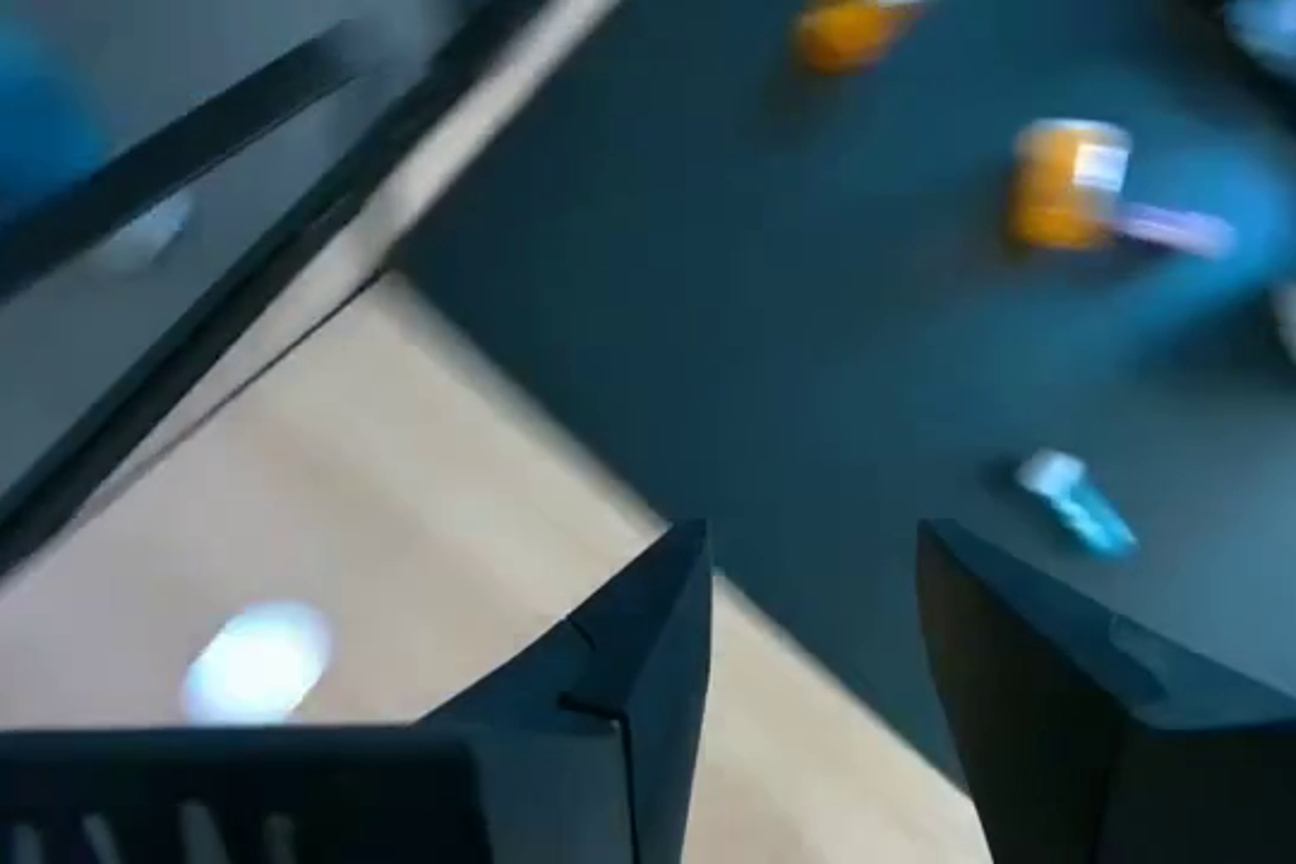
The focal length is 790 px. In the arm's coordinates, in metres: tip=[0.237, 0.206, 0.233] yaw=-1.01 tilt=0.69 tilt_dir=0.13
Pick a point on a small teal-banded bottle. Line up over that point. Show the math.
Small teal-banded bottle: at (1054, 471)
Spot straight below the gripper: (593, 610)
Offset right in the picture ≈ 0.248 m
Offset up in the picture ≈ 0.078 m
Picture right, in the arm's axes = (cos(yaw), sin(yaw)) = (cos(-1.01), sin(-1.01)) = (0.532, -0.847)
Picture up, in the arm's axes = (-sin(yaw), cos(yaw)) = (0.847, 0.532)
Move = offset right × picture right + offset up × picture up = 0.248 × (0.532, -0.847) + 0.078 × (0.847, 0.532) = (0.198, -0.169) m
New position = tip + move = (0.237, 0.206) + (0.198, -0.169) = (0.435, 0.037) m
Length of the move = √(0.198² + (-0.169)²) = 0.260 m
Already lined up (within 0.02 m)? 0.260 ≥ 0.02, so no
